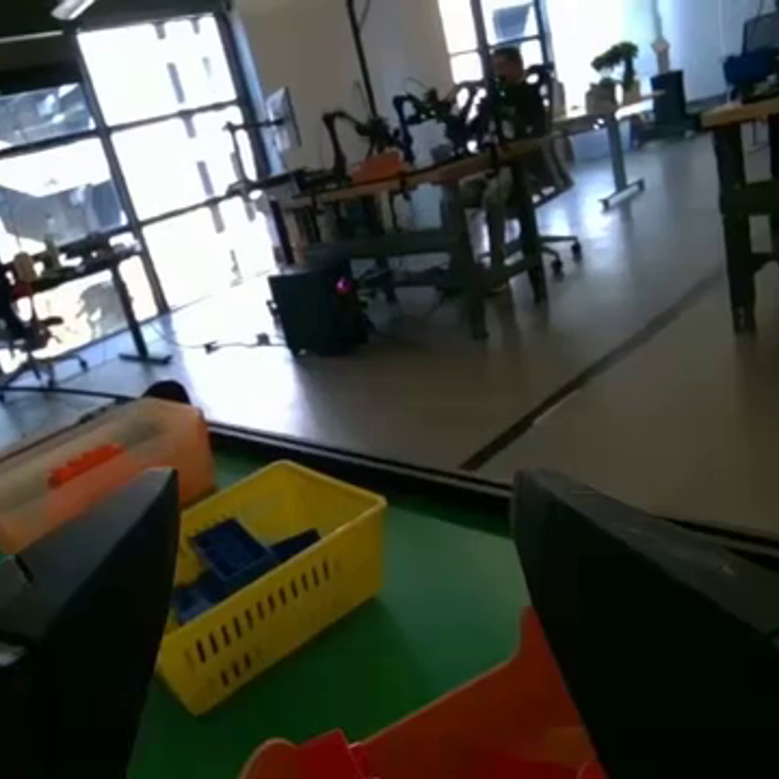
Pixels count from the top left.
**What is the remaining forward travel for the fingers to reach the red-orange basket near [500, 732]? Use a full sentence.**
In the gripper's forward direction, the gap from the tips to the red-orange basket near [500, 732] measures 11.3 cm.

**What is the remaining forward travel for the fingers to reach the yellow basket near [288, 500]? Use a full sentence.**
In the gripper's forward direction, the gap from the tips to the yellow basket near [288, 500] measures 31.9 cm.

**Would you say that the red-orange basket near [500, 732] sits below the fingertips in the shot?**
Yes.

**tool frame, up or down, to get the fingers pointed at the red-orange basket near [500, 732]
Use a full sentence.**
In the gripper's own frame, pointing straight at the red-orange basket near [500, 732] requires the gripper to move down.

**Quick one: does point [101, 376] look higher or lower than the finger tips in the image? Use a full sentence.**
In the image, point [101, 376] appears higher than the finger tips.

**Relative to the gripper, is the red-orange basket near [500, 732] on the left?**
no

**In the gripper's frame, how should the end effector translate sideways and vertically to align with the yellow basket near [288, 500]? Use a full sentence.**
The in-plane displacement from the gripper axis to the yellow basket near [288, 500] amounts to 1.6 cm to the left and 17.9 cm down.

